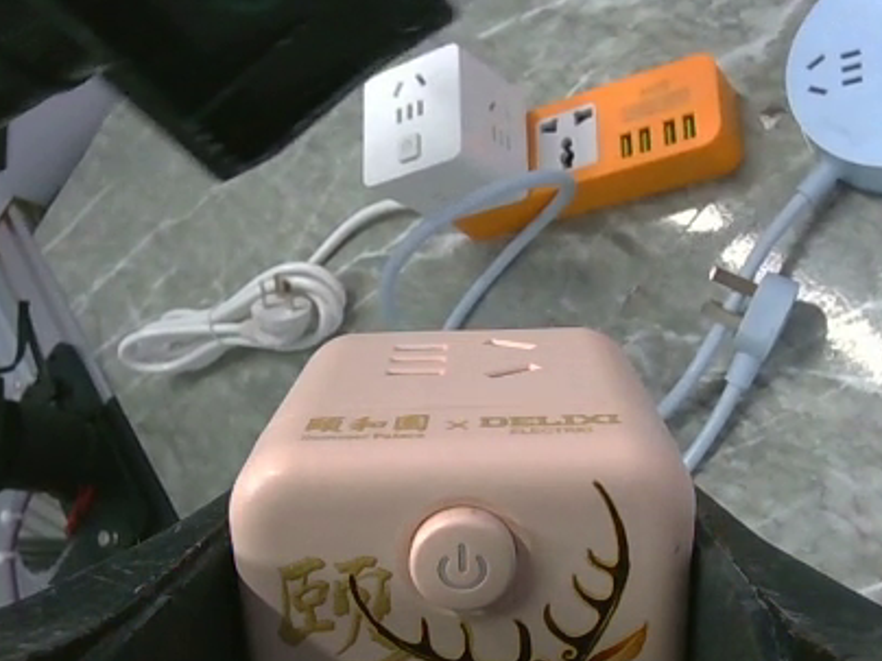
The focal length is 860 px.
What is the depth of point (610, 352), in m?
0.134
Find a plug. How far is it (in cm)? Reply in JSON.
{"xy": [446, 118], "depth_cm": 39.2}
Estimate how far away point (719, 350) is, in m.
0.397
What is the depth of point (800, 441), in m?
0.369
